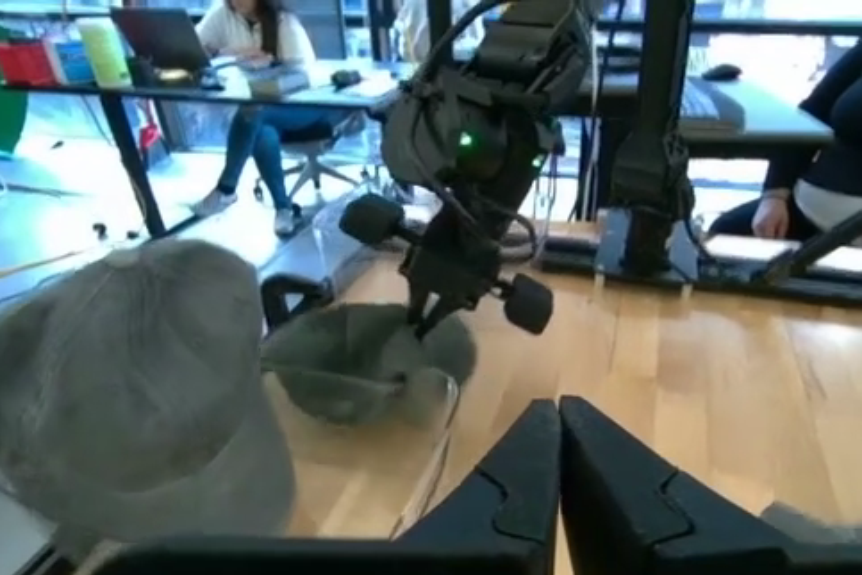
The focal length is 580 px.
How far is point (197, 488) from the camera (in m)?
0.357
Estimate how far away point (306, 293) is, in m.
0.679
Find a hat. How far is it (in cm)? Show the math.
Position in the image: (99, 393)
Endpoints: (95, 263), (110, 538)
Size in the image = sqrt((110 - 95)^2 + (538 - 263)^2) = 275 px
True size ≈ 16.1 cm
Depth = focal length * true size / size in the image = 580 * 16.1 / 275 = 34.0 cm
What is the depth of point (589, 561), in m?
0.079
